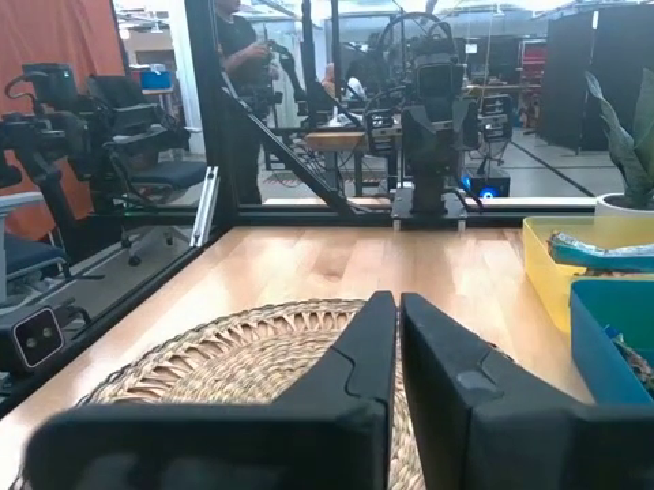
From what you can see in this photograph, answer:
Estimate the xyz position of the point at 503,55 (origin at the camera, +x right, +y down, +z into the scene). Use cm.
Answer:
(228.6, -246.1, 545.5)

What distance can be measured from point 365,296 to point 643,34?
5.656m

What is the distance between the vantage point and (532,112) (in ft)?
18.129

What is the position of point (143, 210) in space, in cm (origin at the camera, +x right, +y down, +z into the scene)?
(-35.5, -6.8, 87.6)

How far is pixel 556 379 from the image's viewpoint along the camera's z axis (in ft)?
1.172

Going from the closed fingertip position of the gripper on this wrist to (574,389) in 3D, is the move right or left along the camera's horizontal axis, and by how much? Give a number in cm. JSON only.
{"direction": "right", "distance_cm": 18.3}

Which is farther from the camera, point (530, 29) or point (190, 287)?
point (530, 29)

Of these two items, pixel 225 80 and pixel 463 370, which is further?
pixel 225 80

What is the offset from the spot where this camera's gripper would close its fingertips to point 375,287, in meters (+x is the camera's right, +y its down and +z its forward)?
(0.043, 0.035, 0.433)

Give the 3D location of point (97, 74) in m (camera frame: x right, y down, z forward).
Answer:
(-1.469, -1.100, 2.885)

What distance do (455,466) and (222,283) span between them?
0.537 metres

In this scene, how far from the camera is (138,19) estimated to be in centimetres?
360.3

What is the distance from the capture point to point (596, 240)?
545 millimetres

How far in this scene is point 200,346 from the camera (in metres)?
0.441

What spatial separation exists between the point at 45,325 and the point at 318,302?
0.266 m

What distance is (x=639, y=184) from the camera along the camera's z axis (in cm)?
53.4

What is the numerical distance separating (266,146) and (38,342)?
1.477 feet

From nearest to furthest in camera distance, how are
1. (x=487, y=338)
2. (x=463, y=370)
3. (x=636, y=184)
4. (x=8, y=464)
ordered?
(x=463, y=370)
(x=8, y=464)
(x=487, y=338)
(x=636, y=184)

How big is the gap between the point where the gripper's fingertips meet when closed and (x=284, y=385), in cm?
28.7

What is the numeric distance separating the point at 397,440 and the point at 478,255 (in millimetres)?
375

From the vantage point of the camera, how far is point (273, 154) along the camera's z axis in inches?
29.65

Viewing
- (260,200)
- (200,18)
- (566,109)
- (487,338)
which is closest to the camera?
(487,338)

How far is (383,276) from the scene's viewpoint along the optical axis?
0.569 meters

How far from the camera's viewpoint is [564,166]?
4.785 meters

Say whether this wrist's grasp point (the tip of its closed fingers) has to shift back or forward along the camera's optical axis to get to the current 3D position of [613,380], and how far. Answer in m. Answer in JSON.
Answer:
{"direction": "forward", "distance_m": 0.176}

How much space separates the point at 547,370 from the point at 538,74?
601.9 centimetres

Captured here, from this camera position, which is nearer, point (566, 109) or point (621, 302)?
point (621, 302)
